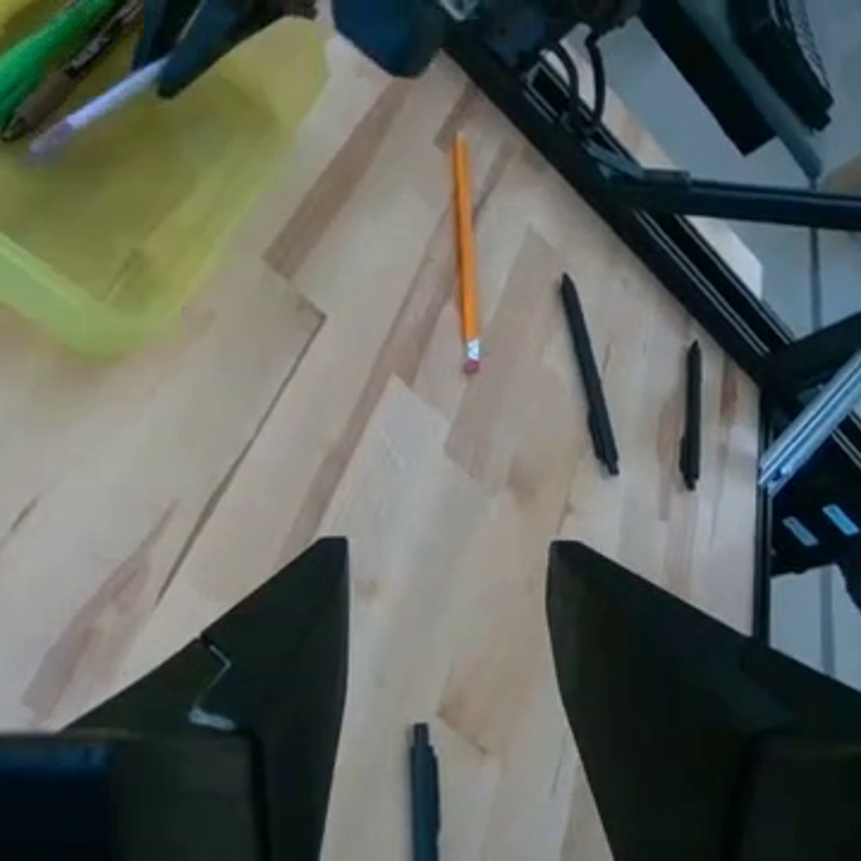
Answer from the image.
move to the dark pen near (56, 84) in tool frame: 0.15 m to the left / 0.08 m up / 0.26 m forward
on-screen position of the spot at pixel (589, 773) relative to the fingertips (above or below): below
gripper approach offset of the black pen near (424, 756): 0.16 m
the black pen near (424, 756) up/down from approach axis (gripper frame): 0.18 m down
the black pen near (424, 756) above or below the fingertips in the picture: below
